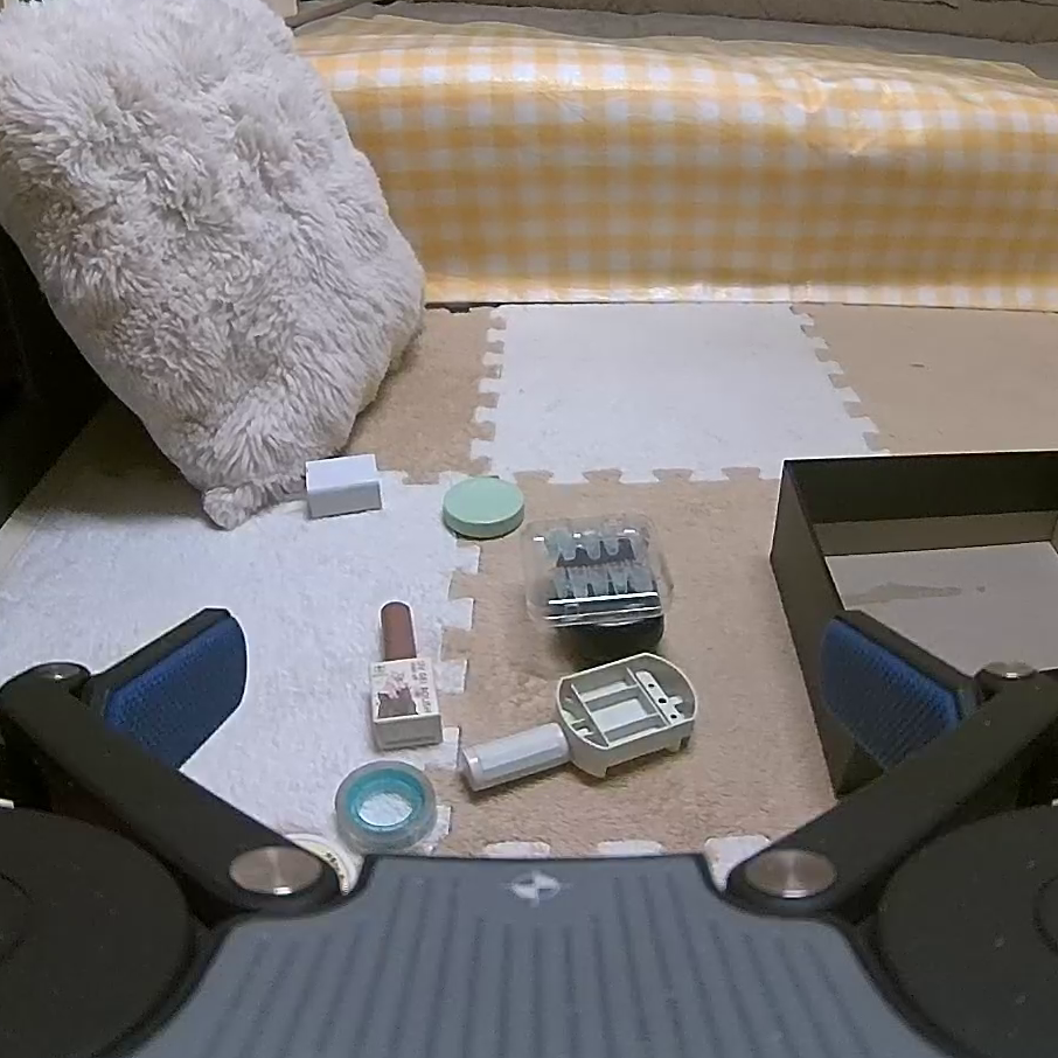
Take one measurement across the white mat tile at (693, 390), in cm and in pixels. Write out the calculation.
True size ~ 27.9 cm
Edge pixels: (497, 394), (843, 388)
Size in the image = sqrt((843 - 497)**2 + (394 - 388)**2) = 346 px
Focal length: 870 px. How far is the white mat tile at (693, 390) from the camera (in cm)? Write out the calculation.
Distance = focal length * true size / size in the image = 870 * 27.9 / 346 = 70.2 cm
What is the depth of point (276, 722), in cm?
39.4
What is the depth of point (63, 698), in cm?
8.5
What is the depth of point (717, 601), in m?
0.466
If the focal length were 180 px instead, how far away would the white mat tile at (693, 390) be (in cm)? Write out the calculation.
Distance = focal length * true size / size in the image = 180 * 27.9 / 346 = 14.5 cm
